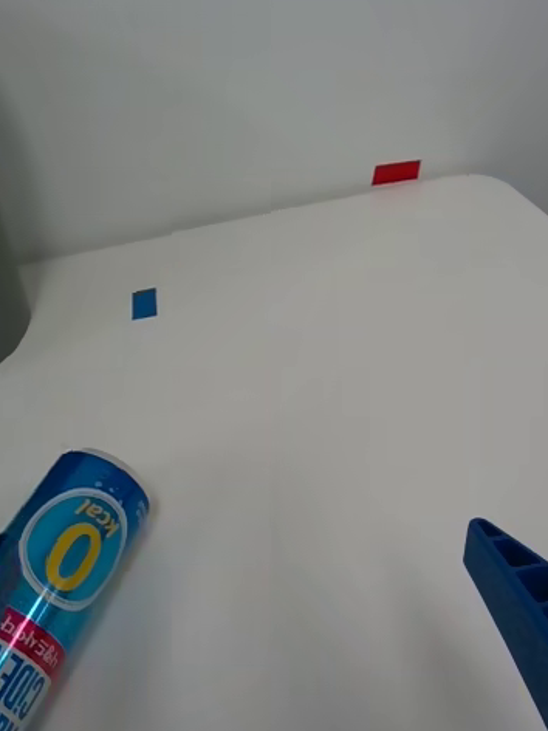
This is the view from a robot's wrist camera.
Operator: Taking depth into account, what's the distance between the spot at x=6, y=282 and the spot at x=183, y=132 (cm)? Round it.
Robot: 19cm
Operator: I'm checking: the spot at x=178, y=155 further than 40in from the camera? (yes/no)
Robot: no
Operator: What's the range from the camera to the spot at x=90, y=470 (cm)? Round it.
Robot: 28cm
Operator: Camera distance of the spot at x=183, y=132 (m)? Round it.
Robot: 0.50m
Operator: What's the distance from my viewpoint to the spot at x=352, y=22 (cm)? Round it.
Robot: 47cm
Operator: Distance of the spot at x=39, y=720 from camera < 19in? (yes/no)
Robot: yes
